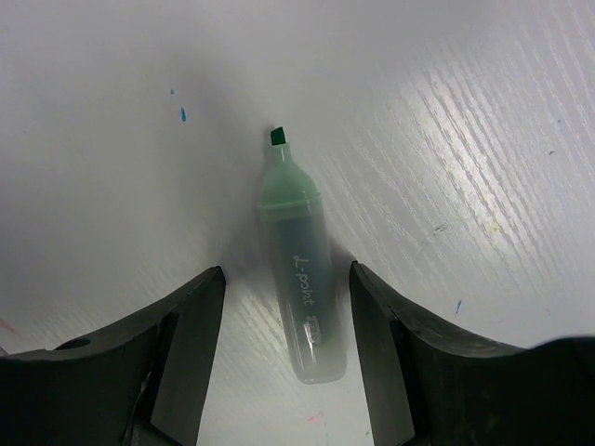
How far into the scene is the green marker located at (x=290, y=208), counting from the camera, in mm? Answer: Approximately 136mm.
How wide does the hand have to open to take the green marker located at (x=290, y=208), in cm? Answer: Approximately 2.2cm.
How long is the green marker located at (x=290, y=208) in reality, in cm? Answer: Approximately 10.6cm.
